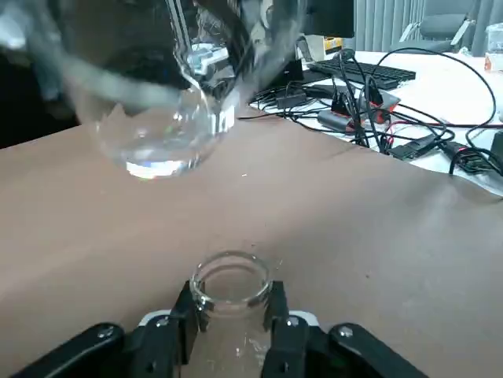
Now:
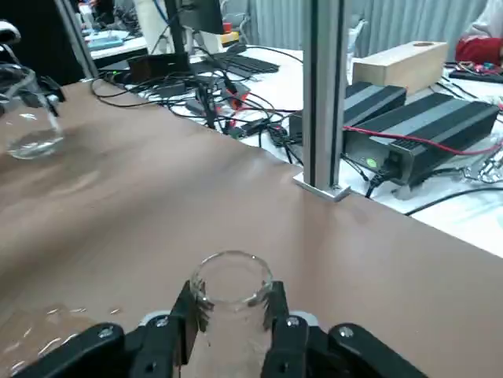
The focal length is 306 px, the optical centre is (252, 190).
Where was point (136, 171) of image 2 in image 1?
[290, 198]
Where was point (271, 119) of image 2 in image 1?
[442, 136]
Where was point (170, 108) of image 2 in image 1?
[296, 120]
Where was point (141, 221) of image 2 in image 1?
[330, 273]
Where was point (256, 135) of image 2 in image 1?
[429, 157]
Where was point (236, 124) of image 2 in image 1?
[395, 142]
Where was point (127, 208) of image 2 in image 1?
[301, 250]
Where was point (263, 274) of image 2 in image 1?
moved
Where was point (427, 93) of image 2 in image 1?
out of view
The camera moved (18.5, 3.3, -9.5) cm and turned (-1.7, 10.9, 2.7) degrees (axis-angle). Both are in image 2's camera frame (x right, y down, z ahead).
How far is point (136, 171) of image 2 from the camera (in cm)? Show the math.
In image 1: (290, 198)
Lens distortion: small
Without the rotation = (290, 198) rotated by (1.7, -10.9, -2.7) degrees = (232, 188)
Parallax in x = 232 - 136 = 96 px
Pixels from centre = 232 - 252 = -20 px
Depth = (focal length * move right - pixels from centre * move ahead) / parallax = (306 * 18.5 - (-20) * (-9.5)) / 96 = (5661 - 190) / 96 = 5471 / 96 = 57.0 cm
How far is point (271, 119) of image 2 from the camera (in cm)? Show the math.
In image 1: (442, 136)
Lens distortion: small
Without the rotation = (442, 136) rotated by (1.7, -10.9, -2.7) degrees = (367, 125)
Parallax in x = 367 - 271 = 96 px
Pixels from centre = 367 - 252 = 115 px
Depth = (focal length * move right - pixels from centre * move ahead) / parallax = (306 * 18.5 - 115 * (-9.5)) / 96 = (5661 - (-1092.5)) / 96 = 6753.5 / 96 = 70.3 cm
